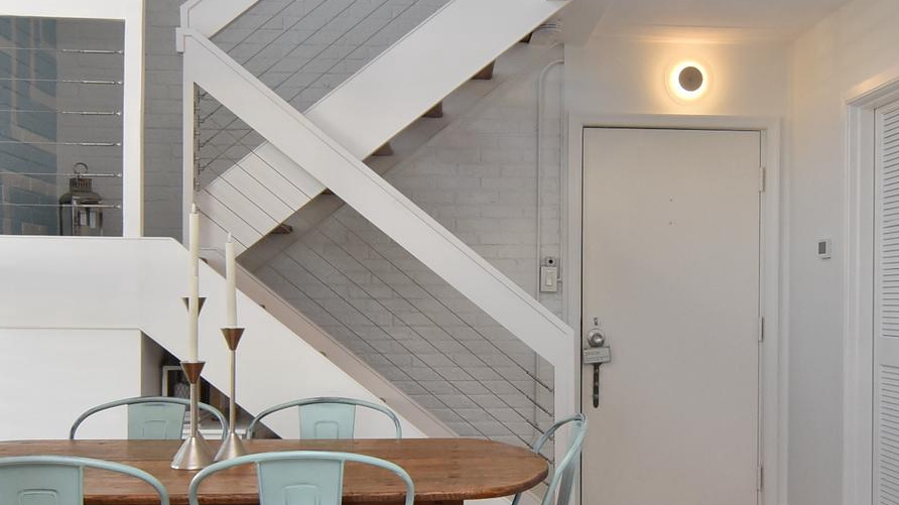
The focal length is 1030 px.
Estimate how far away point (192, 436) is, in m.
2.510
